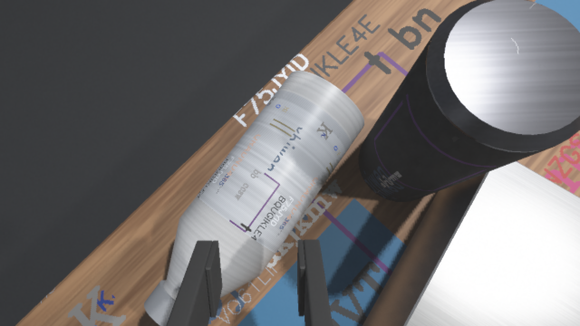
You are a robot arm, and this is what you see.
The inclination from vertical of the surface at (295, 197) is 42°.
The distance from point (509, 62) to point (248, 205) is 123 mm.
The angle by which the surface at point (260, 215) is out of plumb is 66°.
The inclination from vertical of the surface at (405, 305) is 0°.
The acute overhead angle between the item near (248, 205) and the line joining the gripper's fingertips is 54°.
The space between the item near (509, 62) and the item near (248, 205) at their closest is 5 mm.
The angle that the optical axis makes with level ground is 77°.
